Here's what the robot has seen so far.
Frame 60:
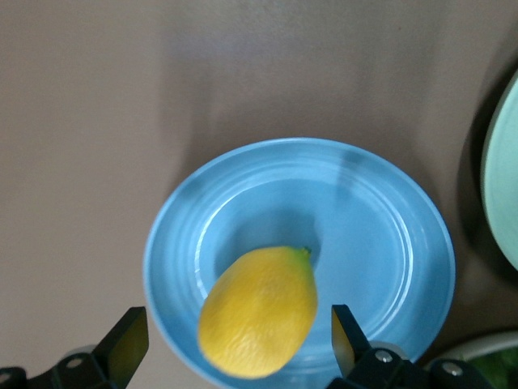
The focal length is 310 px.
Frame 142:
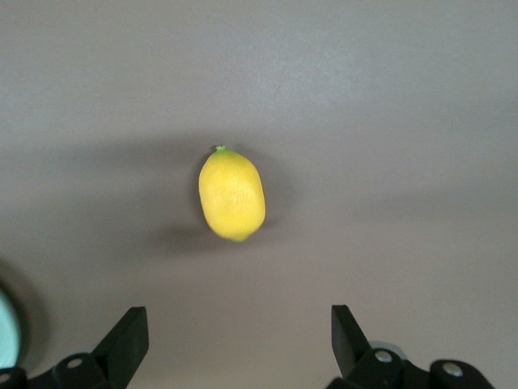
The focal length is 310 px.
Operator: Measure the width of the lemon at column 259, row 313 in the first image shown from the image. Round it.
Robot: around 6 cm
